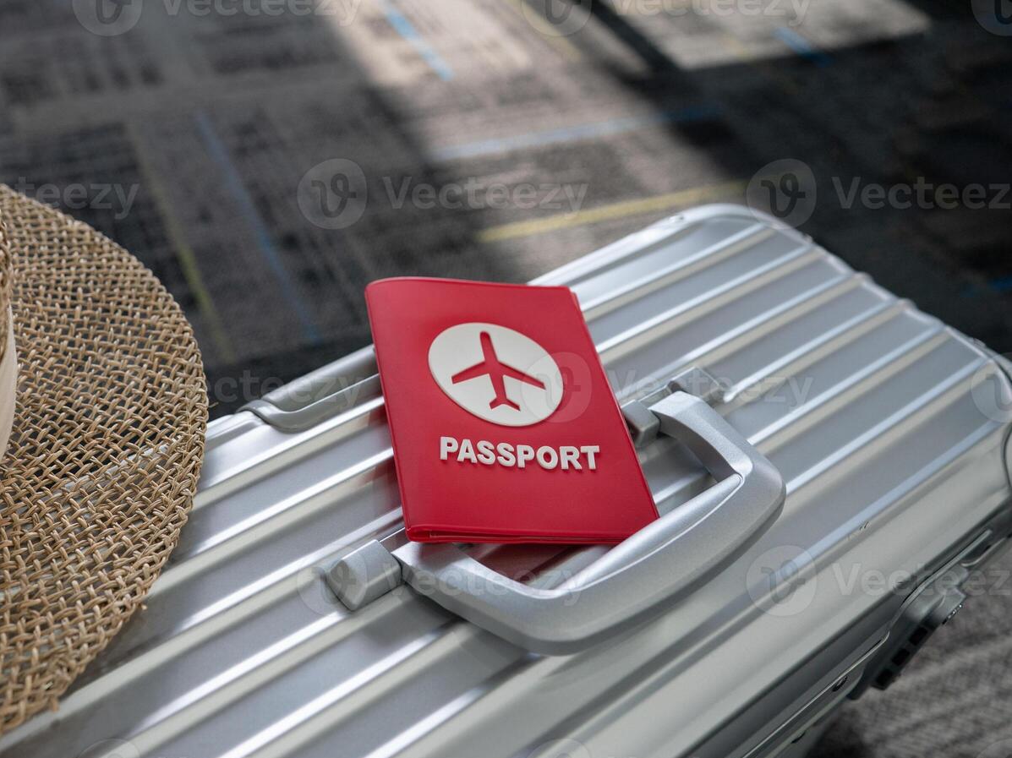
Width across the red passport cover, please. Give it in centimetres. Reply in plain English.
I'd estimate 10.5 centimeters.
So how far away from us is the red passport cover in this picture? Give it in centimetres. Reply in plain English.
The camera is 62.3 centimeters from the red passport cover.
